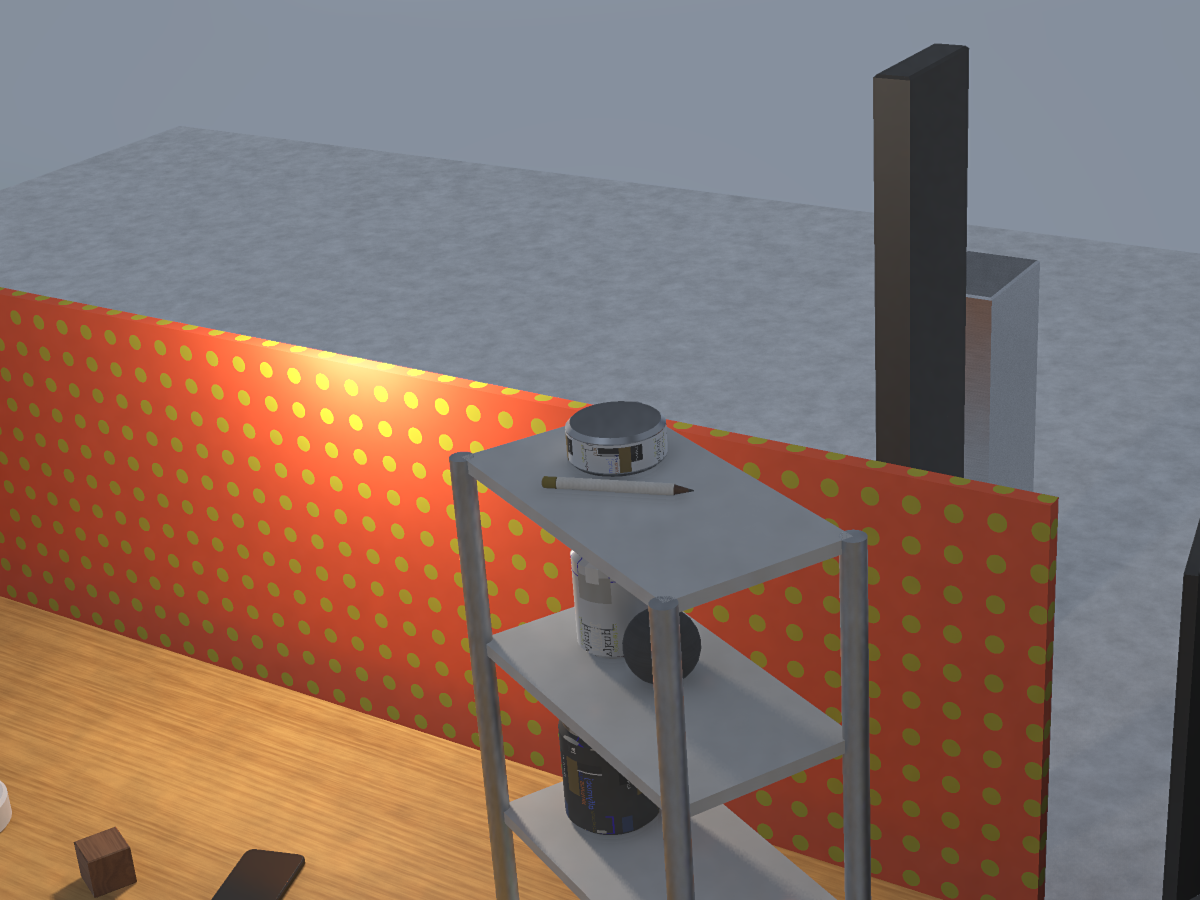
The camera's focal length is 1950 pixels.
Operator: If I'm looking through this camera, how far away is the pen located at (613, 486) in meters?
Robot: 1.58
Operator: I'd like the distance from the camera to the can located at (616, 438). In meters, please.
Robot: 1.59
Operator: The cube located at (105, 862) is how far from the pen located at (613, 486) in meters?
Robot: 0.81
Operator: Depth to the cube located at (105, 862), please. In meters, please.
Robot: 2.04
